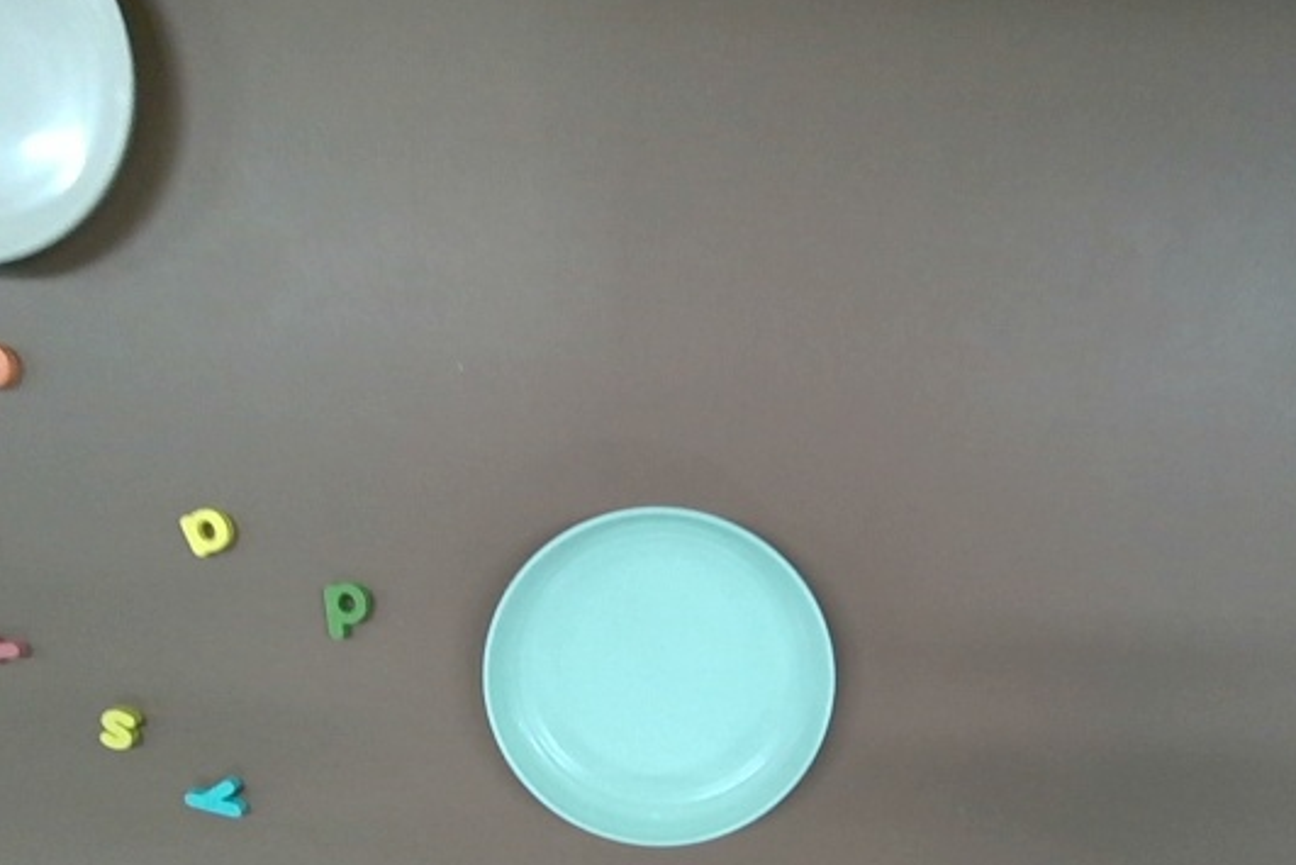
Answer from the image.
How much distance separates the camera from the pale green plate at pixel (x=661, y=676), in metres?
Roughly 0.552 metres.

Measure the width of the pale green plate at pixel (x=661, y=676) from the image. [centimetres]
Just about 20.1 centimetres.

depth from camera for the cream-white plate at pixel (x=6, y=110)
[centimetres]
Estimated at 51.1 centimetres.

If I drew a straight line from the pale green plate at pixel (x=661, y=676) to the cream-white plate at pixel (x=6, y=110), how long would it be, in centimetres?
~47.6 centimetres

